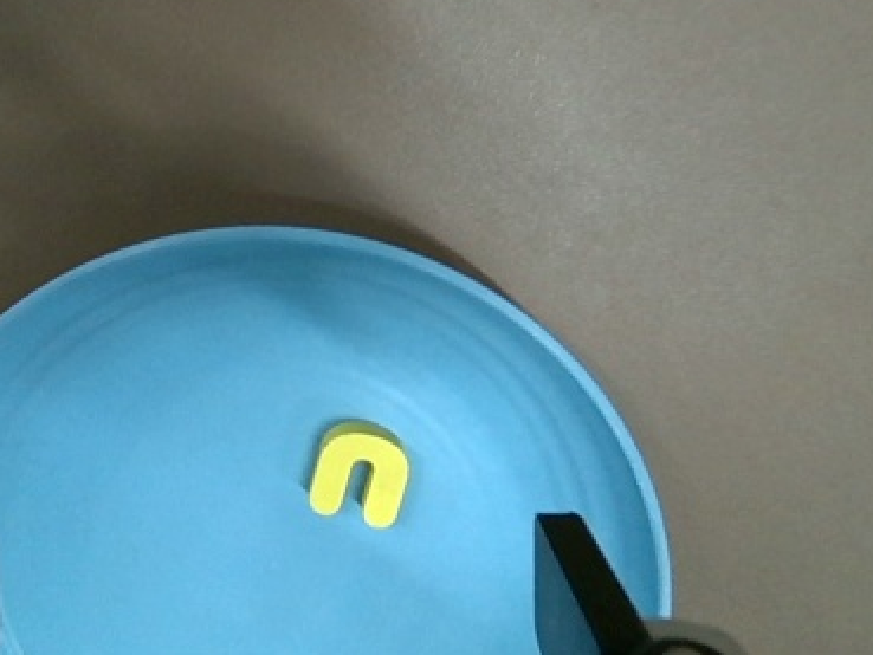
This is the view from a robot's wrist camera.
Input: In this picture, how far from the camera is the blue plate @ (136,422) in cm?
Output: The distance from the camera to the blue plate is 23.6 cm.
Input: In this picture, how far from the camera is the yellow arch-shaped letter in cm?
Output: The distance from the camera to the yellow arch-shaped letter is 23.1 cm.
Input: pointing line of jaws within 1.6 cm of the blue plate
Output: no
